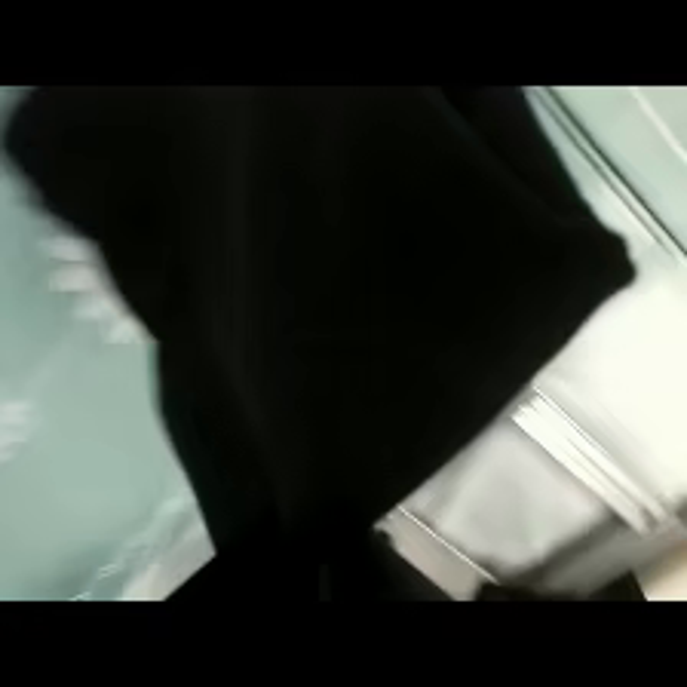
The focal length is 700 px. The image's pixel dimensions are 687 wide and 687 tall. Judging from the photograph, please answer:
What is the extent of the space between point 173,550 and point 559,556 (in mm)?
268

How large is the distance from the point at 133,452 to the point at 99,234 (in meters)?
0.146

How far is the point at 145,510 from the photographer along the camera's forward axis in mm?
474

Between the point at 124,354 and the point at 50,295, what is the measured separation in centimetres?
5.3

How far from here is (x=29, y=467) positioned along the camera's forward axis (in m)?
0.460

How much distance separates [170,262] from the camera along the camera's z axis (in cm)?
37.7

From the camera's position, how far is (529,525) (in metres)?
0.476

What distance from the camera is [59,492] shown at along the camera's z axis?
46.8 cm

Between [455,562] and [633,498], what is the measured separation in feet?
0.412

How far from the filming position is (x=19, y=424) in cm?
44.6

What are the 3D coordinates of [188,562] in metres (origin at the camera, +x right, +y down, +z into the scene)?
(-0.077, 0.128, 0.495)

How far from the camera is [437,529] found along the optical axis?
486 mm

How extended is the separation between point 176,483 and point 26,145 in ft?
0.736

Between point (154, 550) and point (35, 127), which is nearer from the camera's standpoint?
point (35, 127)

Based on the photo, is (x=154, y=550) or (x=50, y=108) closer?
(x=50, y=108)

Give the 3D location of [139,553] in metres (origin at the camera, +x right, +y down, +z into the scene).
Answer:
(-0.111, 0.120, 0.492)

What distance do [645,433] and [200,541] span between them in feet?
0.975

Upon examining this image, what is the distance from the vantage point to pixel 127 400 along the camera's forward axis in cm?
43.6

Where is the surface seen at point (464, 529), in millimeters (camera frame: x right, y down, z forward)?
(115, 102, 485)

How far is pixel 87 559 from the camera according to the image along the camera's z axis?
49.5 cm
